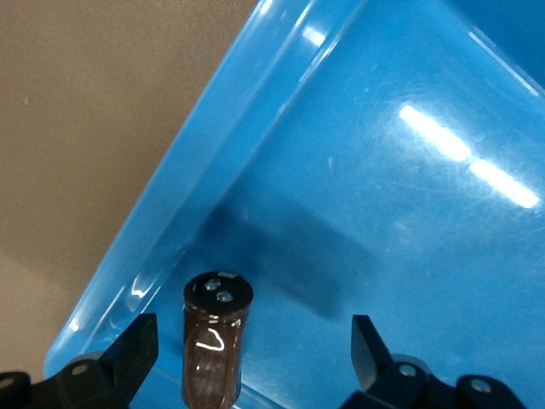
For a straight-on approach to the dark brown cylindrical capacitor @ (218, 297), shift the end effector 1.3cm to the left and 2.7cm up.
